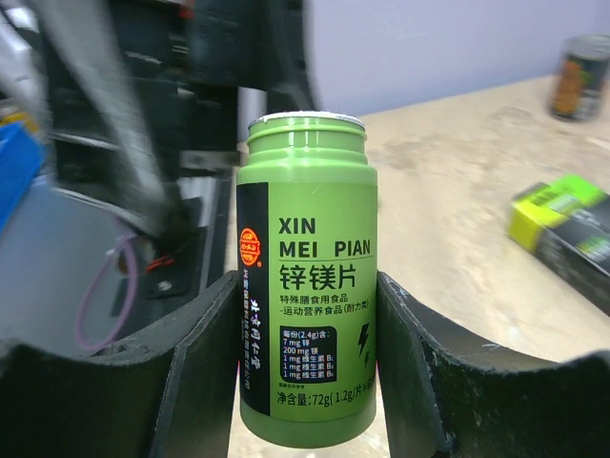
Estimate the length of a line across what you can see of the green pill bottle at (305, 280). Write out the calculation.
Physical size ≈ 4.4 cm
Endpoints: (239, 280), (376, 280)
Size in the image = 376 - 239 = 137 px
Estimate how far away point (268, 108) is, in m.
0.198
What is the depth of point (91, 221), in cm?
67.7
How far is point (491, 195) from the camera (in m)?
0.545
